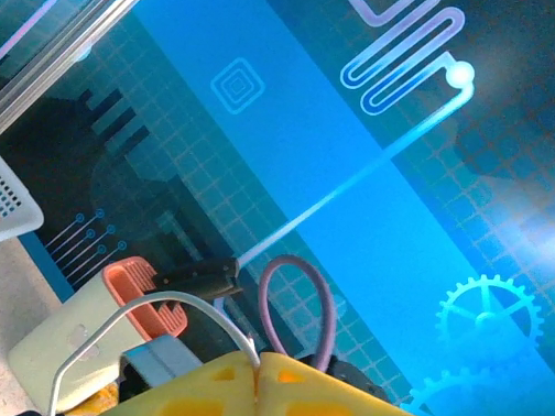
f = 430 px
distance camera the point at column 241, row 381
7.6 cm
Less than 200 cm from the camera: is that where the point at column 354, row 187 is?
Yes
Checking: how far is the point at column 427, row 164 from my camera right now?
68.6 cm
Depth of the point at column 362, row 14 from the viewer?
69.0 cm
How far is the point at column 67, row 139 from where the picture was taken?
78.6 cm
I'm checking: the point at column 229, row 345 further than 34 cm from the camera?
Yes
